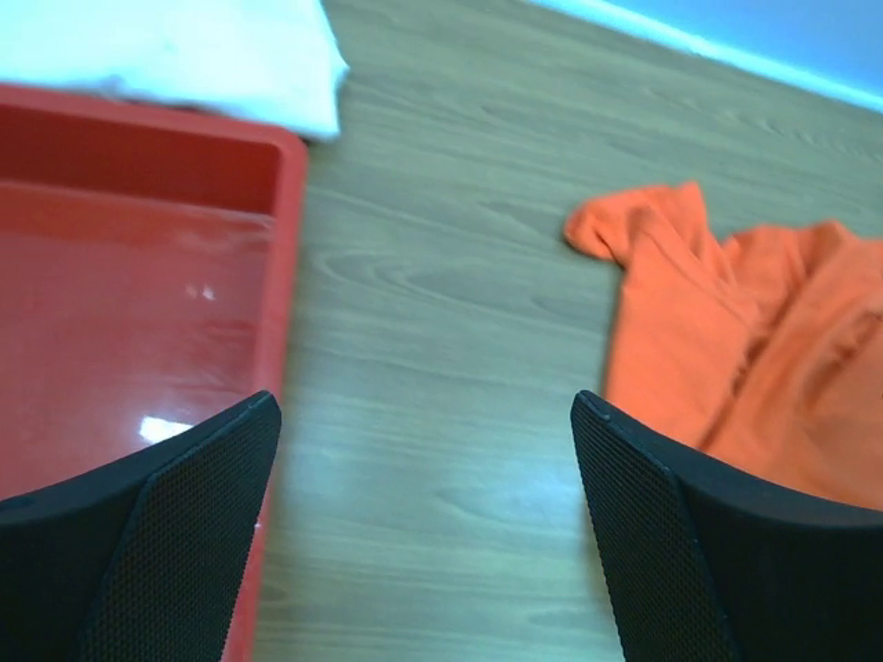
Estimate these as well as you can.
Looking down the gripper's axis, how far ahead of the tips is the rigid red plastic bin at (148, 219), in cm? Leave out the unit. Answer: 20.5
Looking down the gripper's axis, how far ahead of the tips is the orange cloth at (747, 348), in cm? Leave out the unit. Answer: 17.5
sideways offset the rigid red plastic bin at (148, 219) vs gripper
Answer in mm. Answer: 189 left
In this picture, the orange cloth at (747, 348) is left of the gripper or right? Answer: right
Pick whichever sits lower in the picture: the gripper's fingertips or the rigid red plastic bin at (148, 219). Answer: the gripper's fingertips
